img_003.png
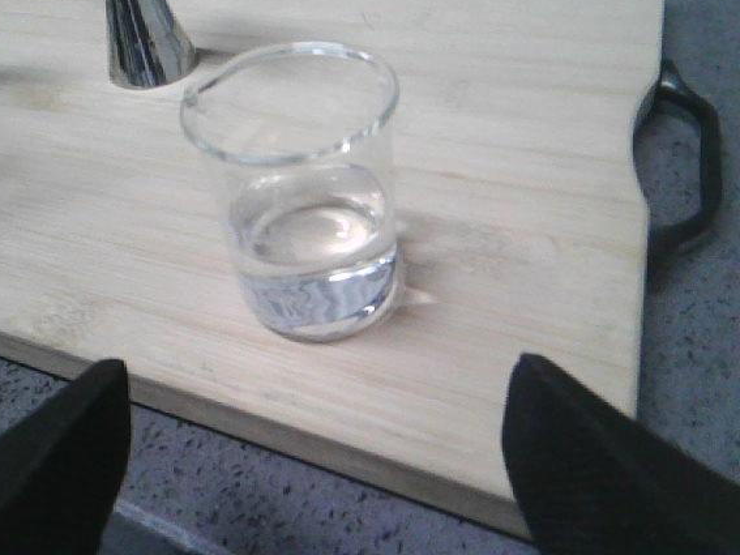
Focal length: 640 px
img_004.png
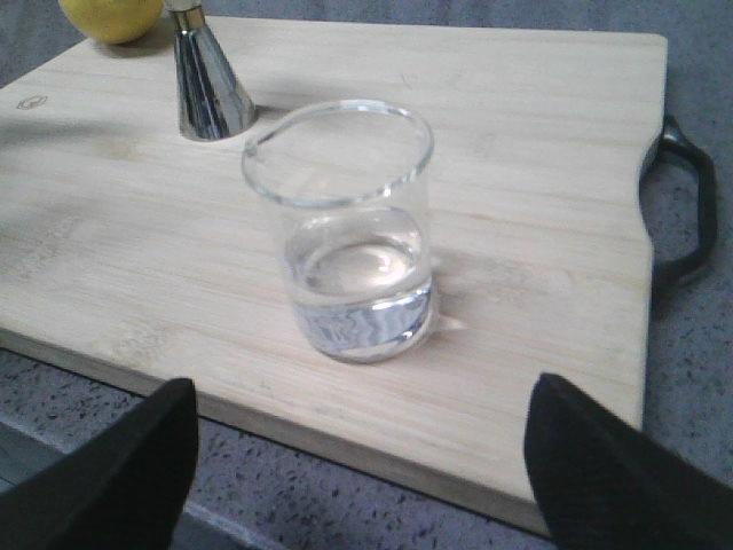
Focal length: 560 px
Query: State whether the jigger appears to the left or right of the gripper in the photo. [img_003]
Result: left
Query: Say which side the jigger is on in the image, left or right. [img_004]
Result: left
